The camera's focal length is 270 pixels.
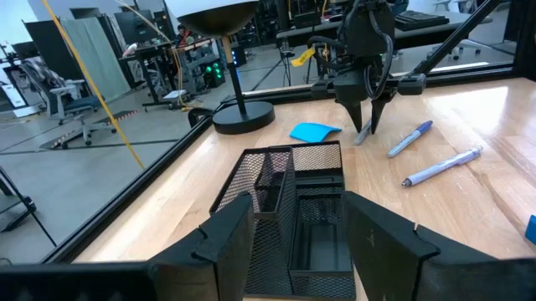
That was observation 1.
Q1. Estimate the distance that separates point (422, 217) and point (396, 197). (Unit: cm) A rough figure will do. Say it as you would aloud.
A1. four centimetres

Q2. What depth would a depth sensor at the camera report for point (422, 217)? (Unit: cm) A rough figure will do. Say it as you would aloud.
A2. thirty centimetres

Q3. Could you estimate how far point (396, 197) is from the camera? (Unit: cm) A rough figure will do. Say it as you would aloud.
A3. thirty-four centimetres

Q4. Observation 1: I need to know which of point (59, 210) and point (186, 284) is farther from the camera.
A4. point (59, 210)

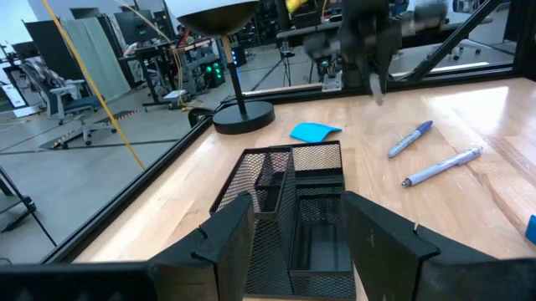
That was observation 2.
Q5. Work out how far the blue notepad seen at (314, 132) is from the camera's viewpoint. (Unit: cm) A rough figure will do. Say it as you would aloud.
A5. fifty-four centimetres

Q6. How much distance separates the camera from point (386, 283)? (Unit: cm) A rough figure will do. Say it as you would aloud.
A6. seven centimetres

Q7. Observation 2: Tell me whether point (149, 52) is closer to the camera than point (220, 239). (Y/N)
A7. N

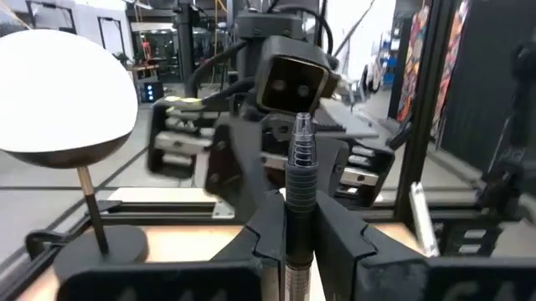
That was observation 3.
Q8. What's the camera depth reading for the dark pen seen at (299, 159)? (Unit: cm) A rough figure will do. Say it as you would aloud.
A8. nine centimetres

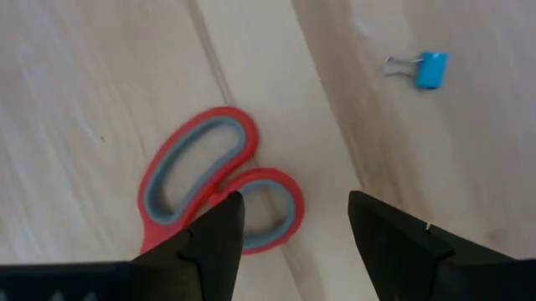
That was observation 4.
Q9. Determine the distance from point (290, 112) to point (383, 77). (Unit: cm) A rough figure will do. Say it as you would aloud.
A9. five centimetres

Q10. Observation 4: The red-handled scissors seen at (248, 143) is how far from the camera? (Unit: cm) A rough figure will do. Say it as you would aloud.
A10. thirteen centimetres

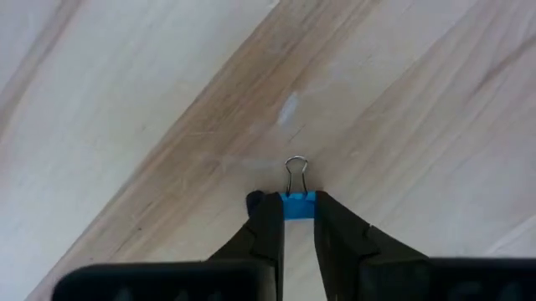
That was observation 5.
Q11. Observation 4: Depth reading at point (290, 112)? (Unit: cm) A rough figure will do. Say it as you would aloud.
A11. thirteen centimetres

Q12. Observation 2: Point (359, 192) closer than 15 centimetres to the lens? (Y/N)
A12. N

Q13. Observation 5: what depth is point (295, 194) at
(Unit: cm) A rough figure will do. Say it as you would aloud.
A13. nine centimetres

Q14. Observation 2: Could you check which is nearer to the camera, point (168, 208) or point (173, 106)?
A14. point (168, 208)

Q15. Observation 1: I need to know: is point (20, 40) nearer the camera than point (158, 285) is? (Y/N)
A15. N

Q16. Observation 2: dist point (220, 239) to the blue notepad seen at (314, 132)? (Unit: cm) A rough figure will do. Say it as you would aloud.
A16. forty-nine centimetres

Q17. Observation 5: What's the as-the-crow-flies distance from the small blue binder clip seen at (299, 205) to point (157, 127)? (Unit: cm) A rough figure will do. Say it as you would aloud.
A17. five centimetres

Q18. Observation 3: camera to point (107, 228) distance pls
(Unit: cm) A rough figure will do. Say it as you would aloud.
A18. fifty-eight centimetres

